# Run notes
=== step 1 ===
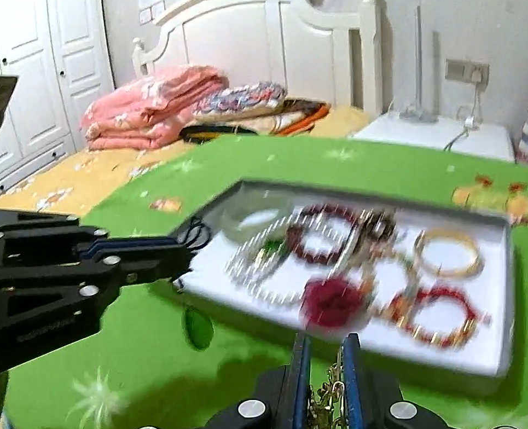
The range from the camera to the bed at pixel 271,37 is 143.5 cm.
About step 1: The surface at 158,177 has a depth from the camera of 55.3 cm.
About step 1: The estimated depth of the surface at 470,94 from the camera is 109.2 cm.
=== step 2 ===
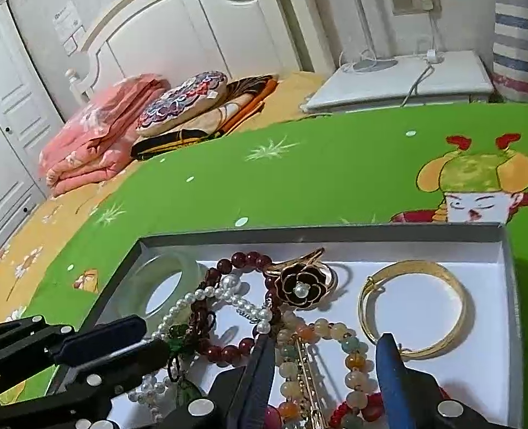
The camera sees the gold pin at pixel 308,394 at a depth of 15.0 cm.
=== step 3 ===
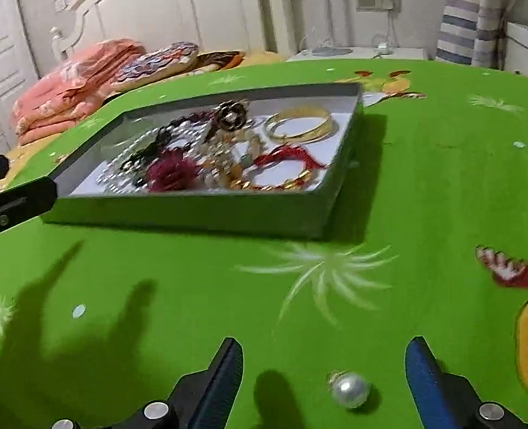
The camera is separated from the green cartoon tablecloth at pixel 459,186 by 18.9 cm.
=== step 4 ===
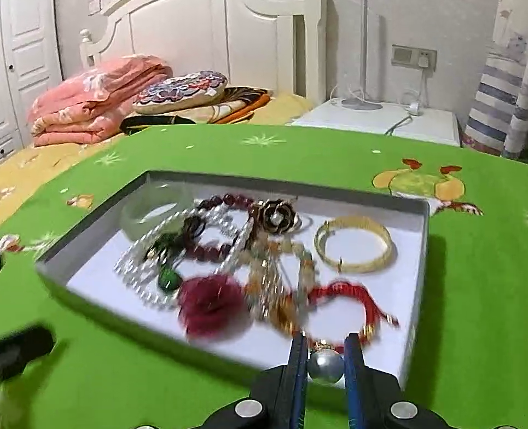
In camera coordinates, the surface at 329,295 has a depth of 21.1 cm.
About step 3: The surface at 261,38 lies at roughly 133.3 cm from the camera.
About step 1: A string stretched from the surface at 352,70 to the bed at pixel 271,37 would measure 41.8 cm.
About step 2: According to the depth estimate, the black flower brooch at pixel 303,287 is 18.7 cm from the camera.
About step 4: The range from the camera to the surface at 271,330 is 19.7 cm.
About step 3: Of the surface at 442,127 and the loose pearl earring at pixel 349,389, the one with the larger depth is the surface at 442,127.
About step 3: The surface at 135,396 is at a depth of 13.1 cm.
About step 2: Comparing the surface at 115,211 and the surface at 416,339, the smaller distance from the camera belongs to the surface at 416,339.
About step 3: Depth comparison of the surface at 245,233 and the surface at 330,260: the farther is the surface at 245,233.
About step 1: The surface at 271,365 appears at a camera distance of 20.5 cm.
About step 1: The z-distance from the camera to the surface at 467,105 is 112.0 cm.
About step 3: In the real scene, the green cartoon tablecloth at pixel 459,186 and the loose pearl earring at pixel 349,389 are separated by 15.1 cm, point to point.
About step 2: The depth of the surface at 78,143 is 131.9 cm.
